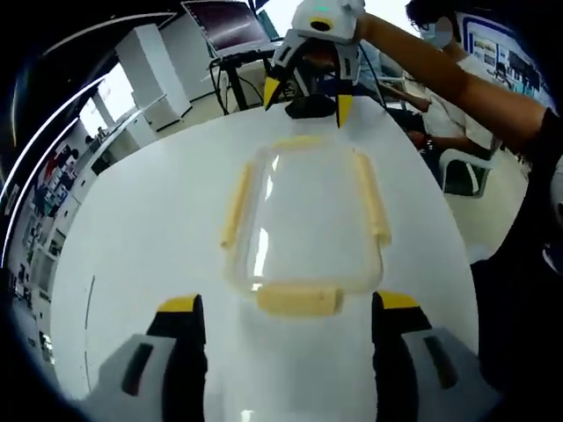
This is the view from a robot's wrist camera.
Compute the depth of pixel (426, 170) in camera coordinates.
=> 19.1 cm
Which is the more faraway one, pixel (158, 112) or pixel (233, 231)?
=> pixel (158, 112)
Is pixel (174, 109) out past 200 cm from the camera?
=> yes
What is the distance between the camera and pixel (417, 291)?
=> 11.8 cm
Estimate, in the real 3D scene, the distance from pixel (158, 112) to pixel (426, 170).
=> 418.1 cm
